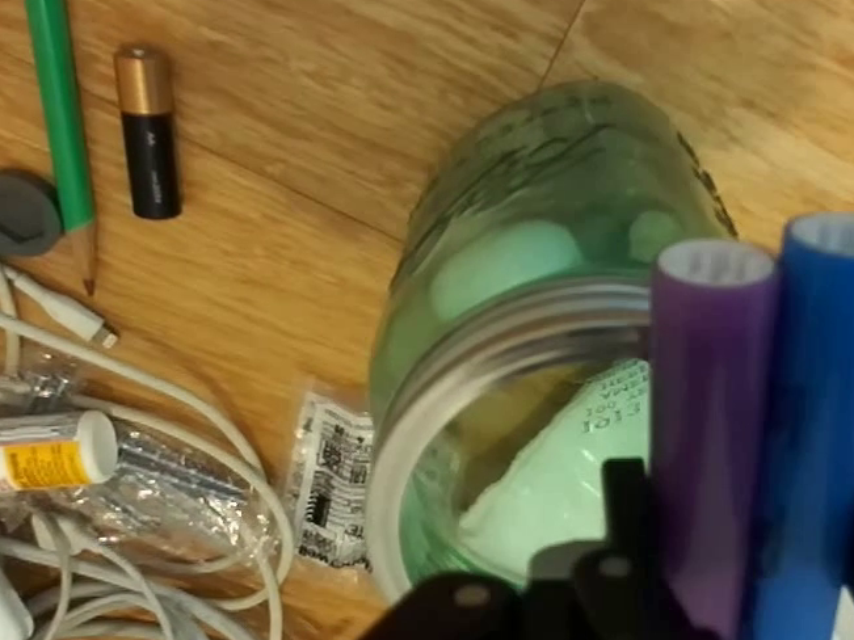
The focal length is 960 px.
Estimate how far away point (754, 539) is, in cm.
14.3
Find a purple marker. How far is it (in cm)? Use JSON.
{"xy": [712, 274], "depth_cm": 12.1}
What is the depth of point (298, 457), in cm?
35.3
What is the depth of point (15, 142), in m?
0.298
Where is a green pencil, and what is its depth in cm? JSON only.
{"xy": [54, 78], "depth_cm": 28.1}
